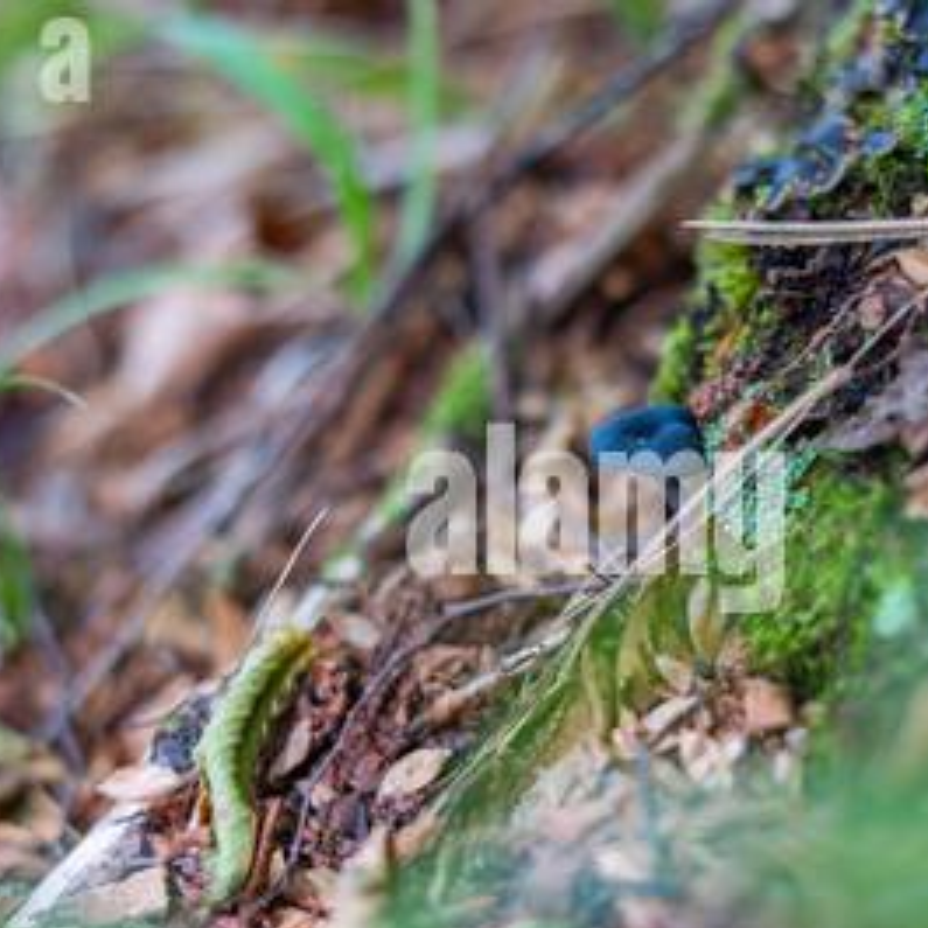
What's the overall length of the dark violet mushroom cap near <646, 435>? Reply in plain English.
I'd guess 1.4 cm.
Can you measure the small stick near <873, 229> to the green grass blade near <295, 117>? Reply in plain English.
Close to 12.1 cm.
